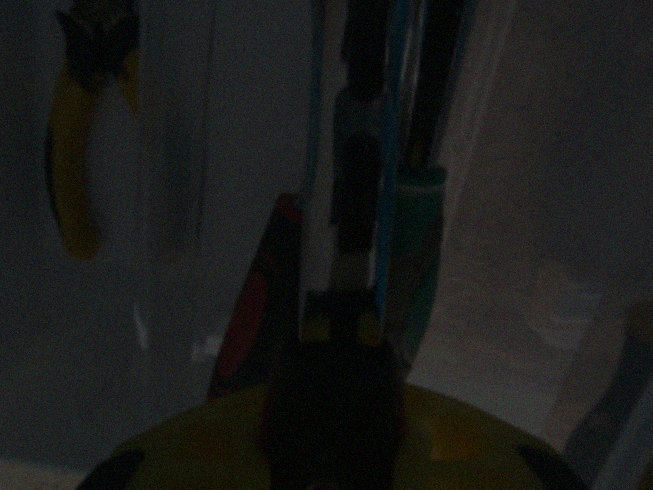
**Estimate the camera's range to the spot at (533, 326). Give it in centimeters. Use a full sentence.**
The estimated depth of the spot at (533, 326) from the camera is 19.4 centimeters.

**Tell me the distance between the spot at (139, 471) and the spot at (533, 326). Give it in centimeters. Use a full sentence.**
Between the spot at (139, 471) and the spot at (533, 326), the distance is 18.5 centimeters.

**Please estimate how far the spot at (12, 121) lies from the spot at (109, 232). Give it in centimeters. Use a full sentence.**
The real-world distance between the spot at (12, 121) and the spot at (109, 232) is approximately 5.6 centimeters.

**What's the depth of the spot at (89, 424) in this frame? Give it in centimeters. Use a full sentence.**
The distance between the lens and the spot at (89, 424) is 15.6 centimeters.

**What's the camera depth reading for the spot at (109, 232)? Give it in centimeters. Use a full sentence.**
The spot at (109, 232) is at a depth of 18.5 centimeters.

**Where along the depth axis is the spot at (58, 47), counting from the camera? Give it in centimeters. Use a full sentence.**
The estimated depth of the spot at (58, 47) from the camera is 16.1 centimeters.

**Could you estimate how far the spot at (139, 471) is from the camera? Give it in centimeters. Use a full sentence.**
The spot at (139, 471) sits 5.7 centimeters from the camera.

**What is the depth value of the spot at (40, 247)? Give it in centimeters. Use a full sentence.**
Looking through the camera, the spot at (40, 247) is about 18.9 centimeters away.

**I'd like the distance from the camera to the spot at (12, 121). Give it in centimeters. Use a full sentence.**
The spot at (12, 121) has a depth from the camera of 16.3 centimeters.

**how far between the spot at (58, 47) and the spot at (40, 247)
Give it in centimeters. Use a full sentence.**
The real-world distance between the spot at (58, 47) and the spot at (40, 247) is approximately 8.8 centimeters.

